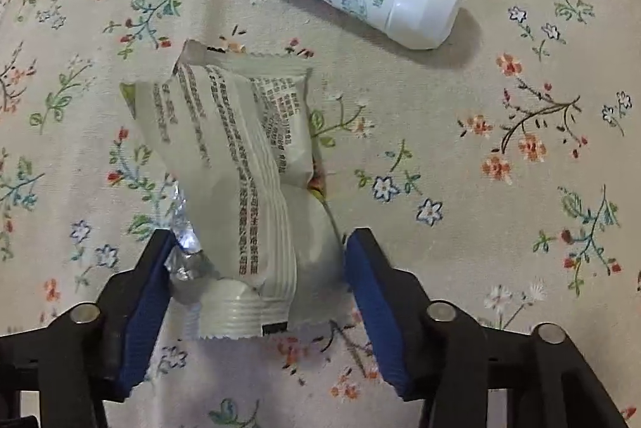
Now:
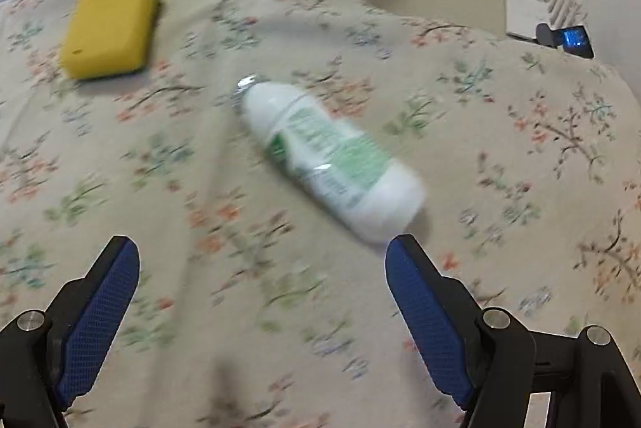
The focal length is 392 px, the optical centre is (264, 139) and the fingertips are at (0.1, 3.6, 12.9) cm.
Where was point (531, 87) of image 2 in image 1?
out of view
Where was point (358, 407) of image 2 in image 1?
[440, 264]
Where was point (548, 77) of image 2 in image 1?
out of view
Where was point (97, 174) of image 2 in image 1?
[78, 58]
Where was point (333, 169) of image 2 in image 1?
out of view
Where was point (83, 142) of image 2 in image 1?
[60, 34]
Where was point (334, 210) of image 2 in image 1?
[358, 15]
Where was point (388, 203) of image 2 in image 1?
out of view
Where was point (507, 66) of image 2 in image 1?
out of view
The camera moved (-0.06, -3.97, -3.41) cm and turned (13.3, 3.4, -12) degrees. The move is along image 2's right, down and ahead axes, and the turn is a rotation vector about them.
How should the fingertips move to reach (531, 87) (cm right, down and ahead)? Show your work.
In image 1: out of view, so can't triangulate
Estimated depth ≈ 22.8 cm
Right of the camera ≈ 18.9 cm
Down from the camera ≈ -3.6 cm
From the fingertips = (right, down, depth) - fingertips = (18.9, -3.6, 22.8) - (0.1, 3.6, 12.9) = (18.8, -7.2, 9.9) cm
Is that point where the fingertips would close? no
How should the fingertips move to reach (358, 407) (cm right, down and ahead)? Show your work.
In image 1: (440, 264)
Lens distortion: too large to triangulate
Estimated depth ≈ 14.0 cm
Right of the camera ≈ 4.1 cm
Down from the camera ≈ 11.9 cm
From the fingertips = (right, down, depth) - fingertips = (4.1, 11.9, 14.0) - (0.1, 3.6, 12.9) = (4.0, 8.3, 1.1) cm
Is that point where the fingertips would close? no
